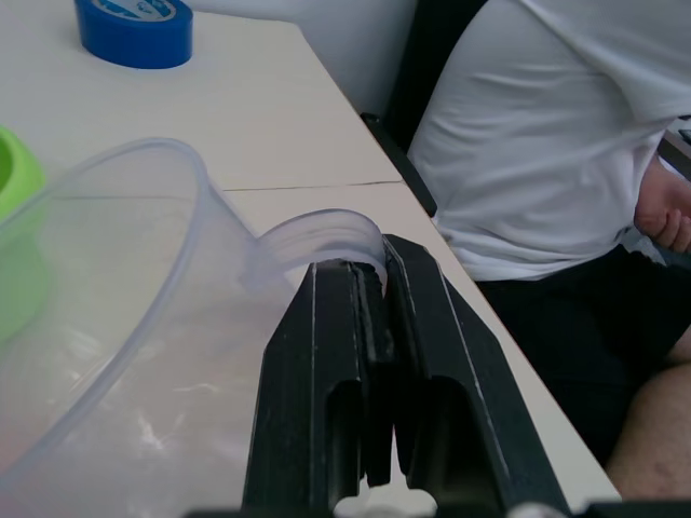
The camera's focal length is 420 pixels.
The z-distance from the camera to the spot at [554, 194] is 605 millimetres.
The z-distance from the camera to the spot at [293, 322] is 65 millimetres.
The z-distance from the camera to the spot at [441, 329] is 64 millimetres.
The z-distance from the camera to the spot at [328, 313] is 65 millimetres.
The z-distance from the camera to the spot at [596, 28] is 483 millimetres.
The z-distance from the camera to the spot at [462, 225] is 687 millimetres.
